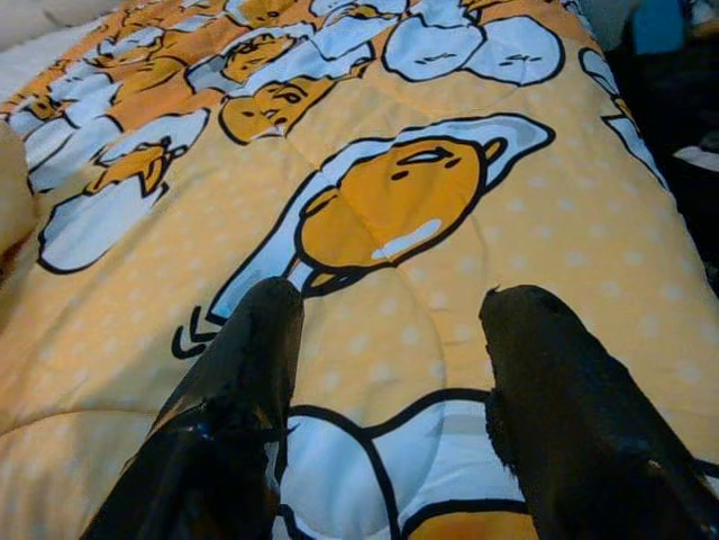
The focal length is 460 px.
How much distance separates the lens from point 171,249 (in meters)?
0.36

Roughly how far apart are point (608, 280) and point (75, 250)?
1.374 feet

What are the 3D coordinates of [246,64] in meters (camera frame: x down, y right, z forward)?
(-0.272, -0.153, 0.615)

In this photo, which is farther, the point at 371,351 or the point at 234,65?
the point at 234,65

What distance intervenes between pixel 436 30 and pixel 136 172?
1.166ft

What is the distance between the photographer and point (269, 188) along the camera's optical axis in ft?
1.23

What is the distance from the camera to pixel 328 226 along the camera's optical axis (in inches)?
12.69

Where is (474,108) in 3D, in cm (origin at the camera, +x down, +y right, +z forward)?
(-12.8, 9.4, 37.1)

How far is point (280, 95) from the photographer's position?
49.2 cm

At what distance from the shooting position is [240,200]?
37.7 centimetres

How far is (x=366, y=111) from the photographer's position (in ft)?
1.36

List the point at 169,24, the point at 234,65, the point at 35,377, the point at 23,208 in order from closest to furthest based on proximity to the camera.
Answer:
the point at 35,377, the point at 23,208, the point at 234,65, the point at 169,24

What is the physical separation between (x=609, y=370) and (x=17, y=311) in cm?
43.9

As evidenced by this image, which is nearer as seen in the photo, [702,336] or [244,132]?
[702,336]

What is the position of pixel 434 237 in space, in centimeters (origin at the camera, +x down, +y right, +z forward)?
(-1.7, 4.7, 29.0)

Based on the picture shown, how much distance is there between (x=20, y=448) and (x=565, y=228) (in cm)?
37.5

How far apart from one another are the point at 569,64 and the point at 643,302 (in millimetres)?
265

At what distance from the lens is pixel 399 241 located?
29.6 cm

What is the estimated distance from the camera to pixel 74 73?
79.4 centimetres

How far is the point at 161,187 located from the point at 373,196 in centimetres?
22.4

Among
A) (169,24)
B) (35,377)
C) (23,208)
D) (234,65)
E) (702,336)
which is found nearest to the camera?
(702,336)

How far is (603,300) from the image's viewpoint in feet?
0.81

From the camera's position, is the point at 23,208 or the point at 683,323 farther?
the point at 23,208
